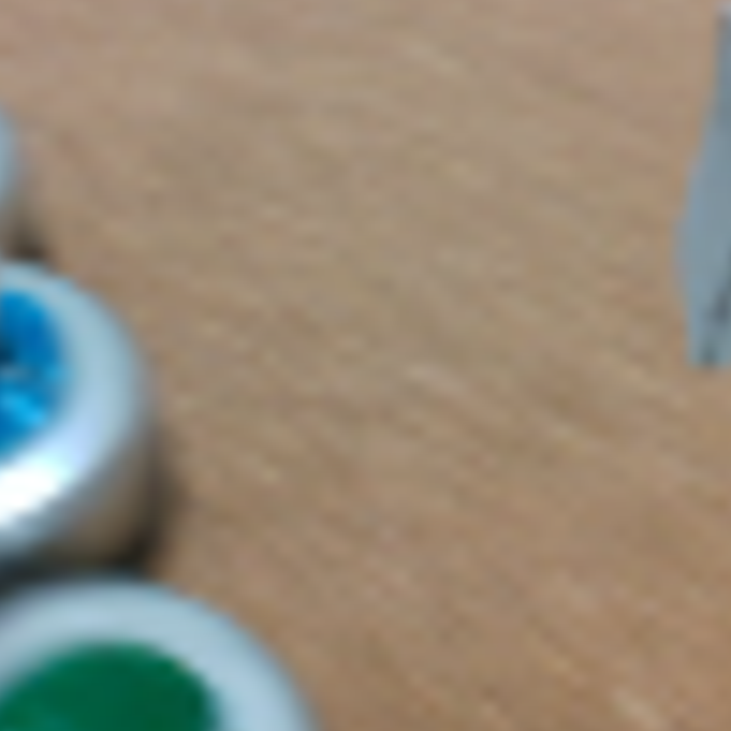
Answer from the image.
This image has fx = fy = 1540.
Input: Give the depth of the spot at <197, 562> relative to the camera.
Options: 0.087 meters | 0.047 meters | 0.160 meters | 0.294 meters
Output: 0.294 meters
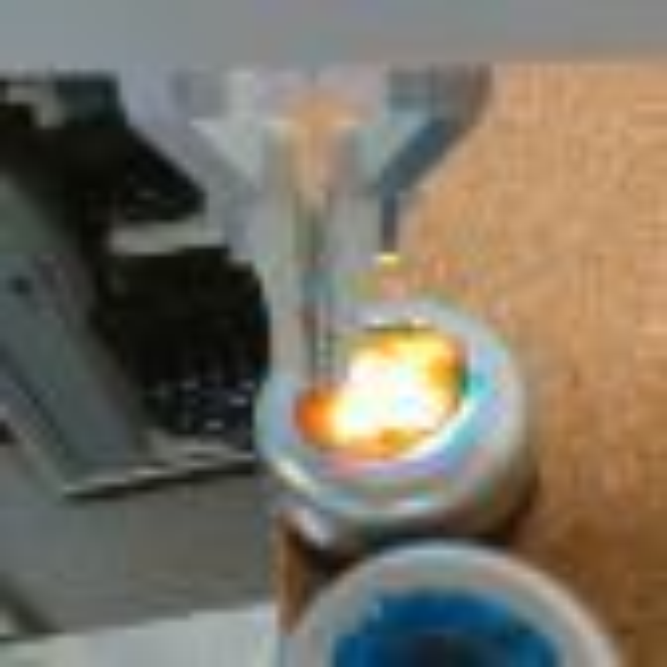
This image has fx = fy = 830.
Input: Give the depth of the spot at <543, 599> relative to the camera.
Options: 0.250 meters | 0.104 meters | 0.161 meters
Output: 0.161 meters
